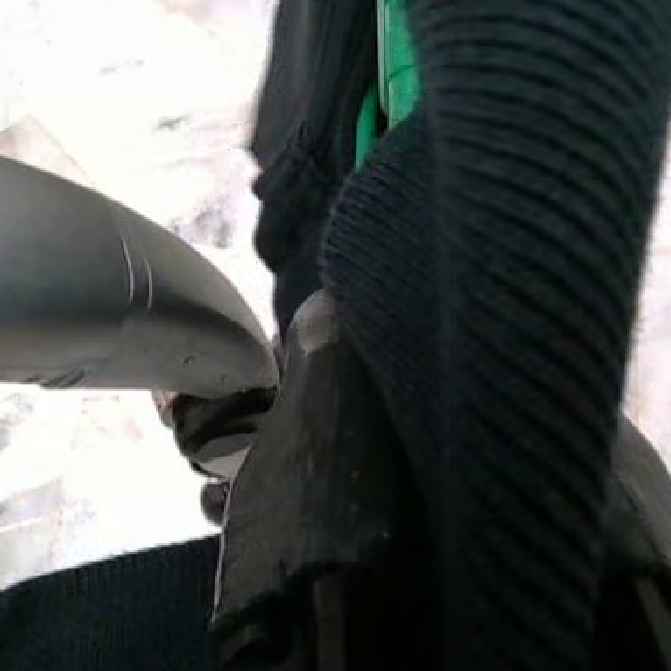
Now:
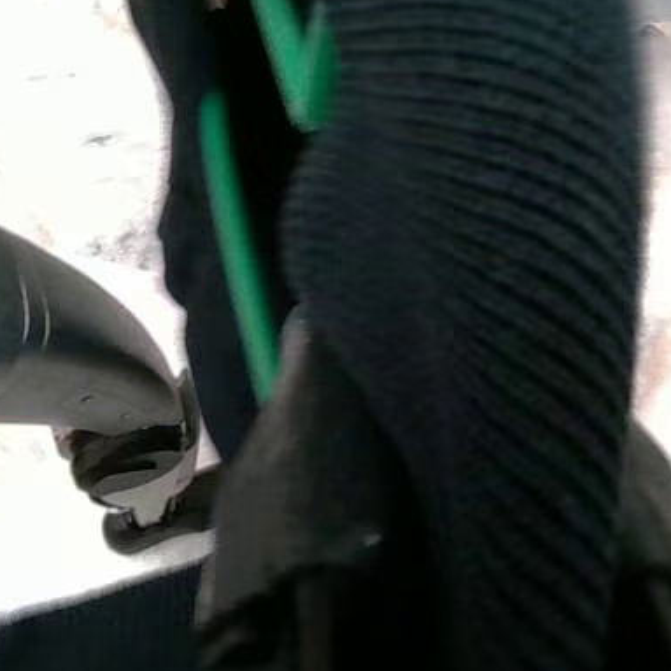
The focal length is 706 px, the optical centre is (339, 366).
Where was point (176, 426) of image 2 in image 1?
[270, 390]
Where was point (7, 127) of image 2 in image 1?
[82, 119]
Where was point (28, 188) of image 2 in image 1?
[106, 177]
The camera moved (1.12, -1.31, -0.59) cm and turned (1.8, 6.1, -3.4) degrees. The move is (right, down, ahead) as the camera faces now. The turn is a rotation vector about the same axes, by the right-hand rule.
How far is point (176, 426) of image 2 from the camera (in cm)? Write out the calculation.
Same point in image 1: (270, 390)
Lens distortion: small
With the camera's turn undone = (270, 390) rotated by (-1.8, -6.1, 3.4) degrees = (191, 406)
Shift in y = 406 - 426 = -20 px
Pixels from centre = 406 - 366 = 40 px
Depth = (focal length * move down - pixels from centre * move ahead) / shift = (706 * (-1.31) - 40 * (-0.59)) / (-20) = (-924.86 - (-23.6)) / (-20) = -901.26 / (-20) = 45.1 cm
